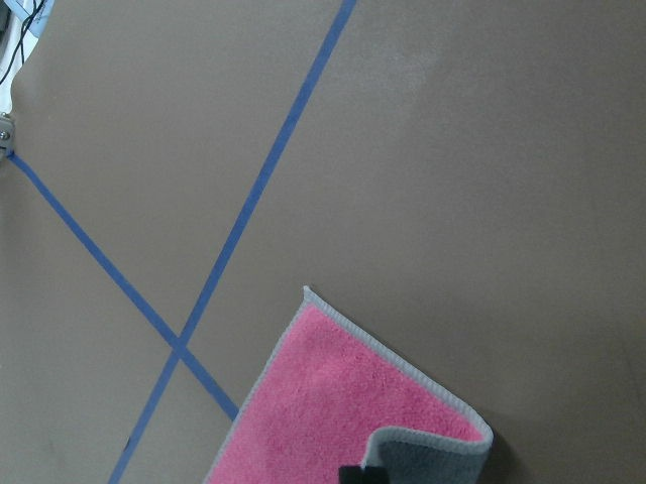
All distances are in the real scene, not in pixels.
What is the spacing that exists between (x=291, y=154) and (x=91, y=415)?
286 millimetres

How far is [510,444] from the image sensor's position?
217 millimetres

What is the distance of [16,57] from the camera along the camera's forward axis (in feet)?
2.494

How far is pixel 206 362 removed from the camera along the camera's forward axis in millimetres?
329

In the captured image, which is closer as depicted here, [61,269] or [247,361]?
[247,361]

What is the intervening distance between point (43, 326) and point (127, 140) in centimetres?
20.6

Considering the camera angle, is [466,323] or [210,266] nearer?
[466,323]

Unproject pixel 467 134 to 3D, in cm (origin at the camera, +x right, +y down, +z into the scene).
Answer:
(7.6, -5.6, 24.5)

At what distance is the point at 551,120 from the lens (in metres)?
0.223

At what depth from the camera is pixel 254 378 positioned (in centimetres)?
30.3

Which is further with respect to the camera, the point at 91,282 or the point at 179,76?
the point at 91,282

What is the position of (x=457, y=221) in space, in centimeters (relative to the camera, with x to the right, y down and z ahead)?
(7.0, -1.0, 24.2)

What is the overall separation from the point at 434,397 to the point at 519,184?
115mm

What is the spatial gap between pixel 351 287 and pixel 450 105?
0.115m

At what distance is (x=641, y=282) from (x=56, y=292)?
1.546 feet

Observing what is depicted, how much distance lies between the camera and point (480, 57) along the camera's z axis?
0.804 feet

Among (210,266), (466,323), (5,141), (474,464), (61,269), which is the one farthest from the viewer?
(5,141)

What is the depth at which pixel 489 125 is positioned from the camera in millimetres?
239

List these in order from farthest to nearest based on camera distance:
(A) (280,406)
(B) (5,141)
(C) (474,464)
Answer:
1. (B) (5,141)
2. (A) (280,406)
3. (C) (474,464)

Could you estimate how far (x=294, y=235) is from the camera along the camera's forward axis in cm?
30.0

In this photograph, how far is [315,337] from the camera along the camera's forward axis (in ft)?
0.914

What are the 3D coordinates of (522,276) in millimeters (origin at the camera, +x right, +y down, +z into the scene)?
(95, 17, 222)

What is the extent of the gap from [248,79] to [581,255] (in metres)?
0.248
